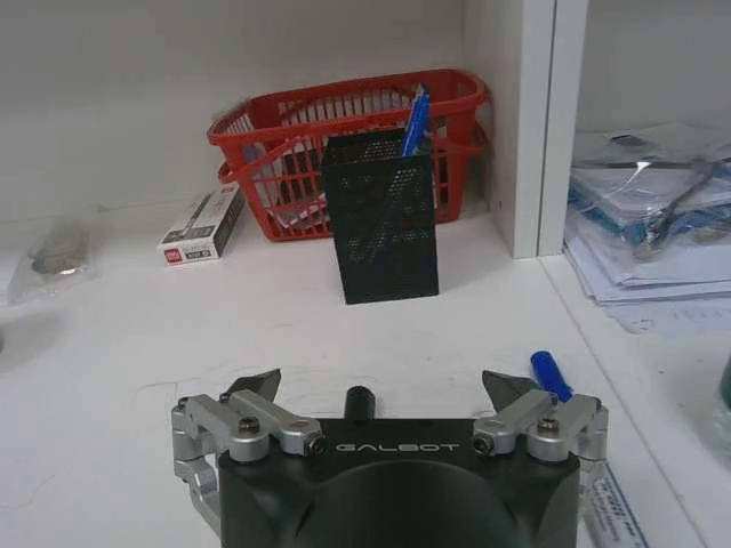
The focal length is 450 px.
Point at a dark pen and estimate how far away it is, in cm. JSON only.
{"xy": [360, 399], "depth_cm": 24.8}
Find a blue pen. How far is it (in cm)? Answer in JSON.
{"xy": [547, 371], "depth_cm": 24.3}
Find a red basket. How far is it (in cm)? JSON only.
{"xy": [342, 125], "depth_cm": 35.7}
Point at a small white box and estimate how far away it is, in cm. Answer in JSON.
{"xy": [206, 224], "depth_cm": 46.0}
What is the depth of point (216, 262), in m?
0.44
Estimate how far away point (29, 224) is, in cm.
61.4
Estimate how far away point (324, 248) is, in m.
0.43
